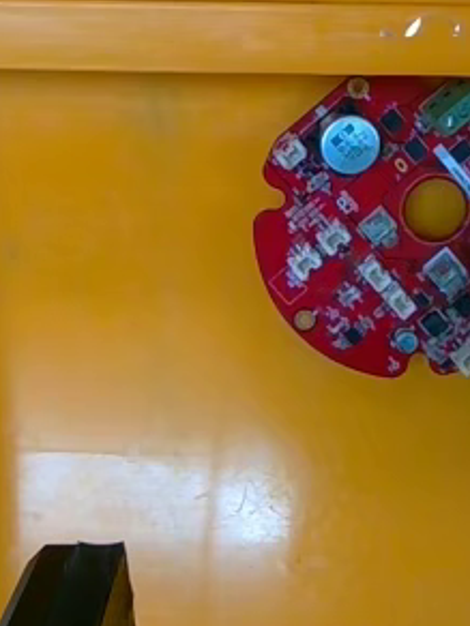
> Q: distance between point (254, 457) and point (89, 453), in m? Leave out the unit.
0.055
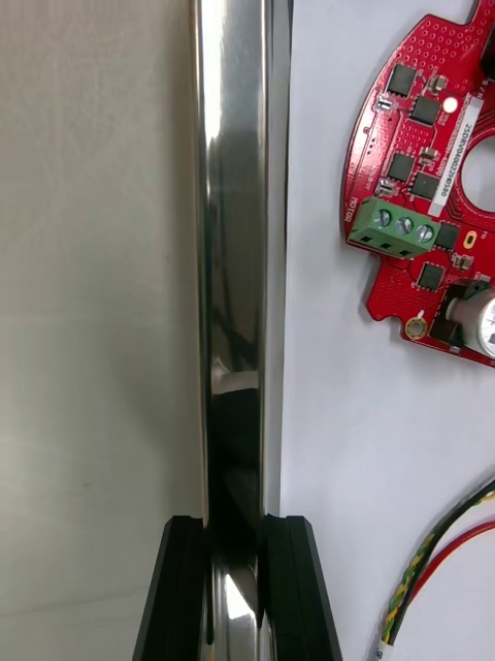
> Q: distance between point (416, 87) and point (77, 80), in m? Leave out the unit.
0.088
